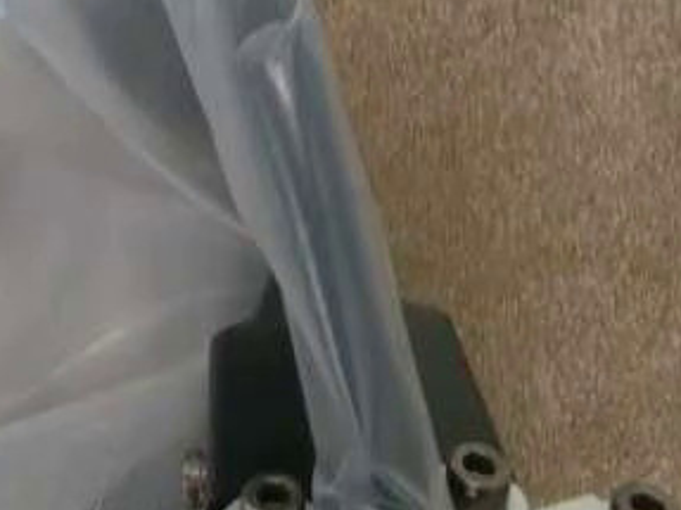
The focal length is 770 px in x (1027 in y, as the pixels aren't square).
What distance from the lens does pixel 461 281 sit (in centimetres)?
38.5

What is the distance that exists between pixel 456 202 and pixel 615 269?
7.5 centimetres

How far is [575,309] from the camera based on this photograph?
14.48 inches

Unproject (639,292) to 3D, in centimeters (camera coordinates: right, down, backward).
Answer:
(13.0, 1.3, -36.2)

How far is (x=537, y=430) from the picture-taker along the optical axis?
0.361 m

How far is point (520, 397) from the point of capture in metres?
0.366

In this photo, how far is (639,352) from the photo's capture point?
0.357 m

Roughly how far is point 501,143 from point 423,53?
2.20 inches

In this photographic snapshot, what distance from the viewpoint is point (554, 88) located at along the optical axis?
1.286 ft

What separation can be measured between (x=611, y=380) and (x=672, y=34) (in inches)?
4.90

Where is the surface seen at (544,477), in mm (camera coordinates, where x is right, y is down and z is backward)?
(89, 75, -356)

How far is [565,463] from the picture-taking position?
0.355 meters

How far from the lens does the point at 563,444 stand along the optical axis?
357 mm

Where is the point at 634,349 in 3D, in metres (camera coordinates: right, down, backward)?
(0.127, 0.031, -0.357)

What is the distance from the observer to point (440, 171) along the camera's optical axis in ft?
1.309
